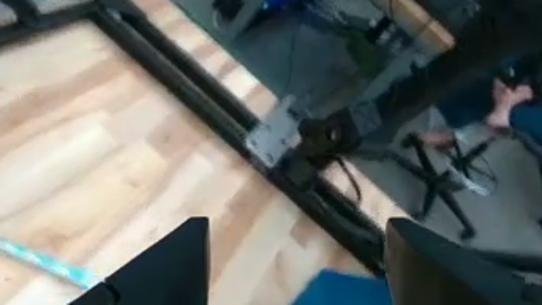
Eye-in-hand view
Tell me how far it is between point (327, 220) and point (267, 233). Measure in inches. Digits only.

4.3

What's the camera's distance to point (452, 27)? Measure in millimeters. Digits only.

1901

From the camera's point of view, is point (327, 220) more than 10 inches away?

Yes.

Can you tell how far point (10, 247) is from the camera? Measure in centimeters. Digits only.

43.4

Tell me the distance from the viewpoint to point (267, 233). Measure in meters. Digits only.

0.649

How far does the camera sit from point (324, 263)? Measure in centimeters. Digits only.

67.7

